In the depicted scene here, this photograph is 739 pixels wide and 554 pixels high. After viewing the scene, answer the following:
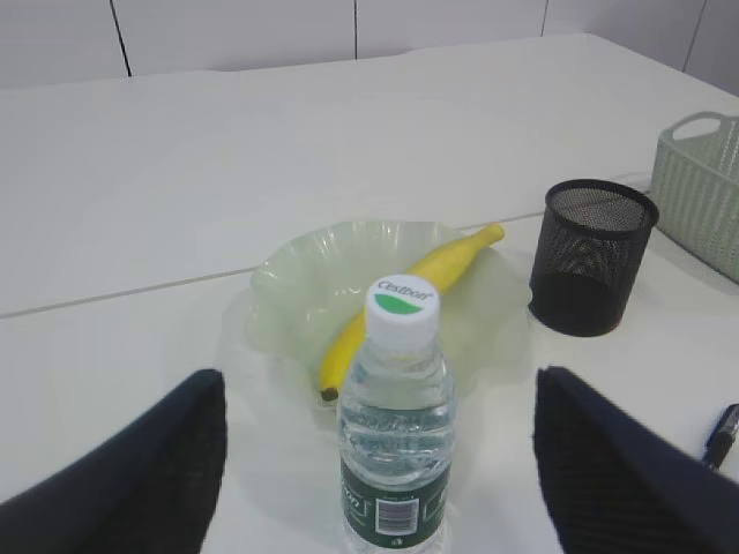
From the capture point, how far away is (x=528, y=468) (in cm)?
37.3

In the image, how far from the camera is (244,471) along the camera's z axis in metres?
0.371

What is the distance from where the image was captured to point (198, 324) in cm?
48.0

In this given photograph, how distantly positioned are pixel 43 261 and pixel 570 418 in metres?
0.572

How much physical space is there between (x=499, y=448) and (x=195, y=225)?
0.384 m

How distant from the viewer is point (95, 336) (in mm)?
469

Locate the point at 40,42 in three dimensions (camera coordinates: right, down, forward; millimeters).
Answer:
(-517, -339, 899)

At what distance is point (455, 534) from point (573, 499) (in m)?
0.267

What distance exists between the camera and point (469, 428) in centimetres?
39.8

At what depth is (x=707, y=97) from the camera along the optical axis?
2.931 ft

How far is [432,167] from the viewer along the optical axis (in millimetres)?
707

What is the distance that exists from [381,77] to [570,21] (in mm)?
451

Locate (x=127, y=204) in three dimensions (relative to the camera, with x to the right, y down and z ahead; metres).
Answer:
(-0.270, -0.059, 0.636)

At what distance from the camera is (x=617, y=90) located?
3.018 feet

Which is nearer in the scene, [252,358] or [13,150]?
[252,358]

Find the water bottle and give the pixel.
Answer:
[397,433]

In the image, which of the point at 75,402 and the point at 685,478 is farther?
the point at 75,402

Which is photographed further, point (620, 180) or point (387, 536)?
point (620, 180)
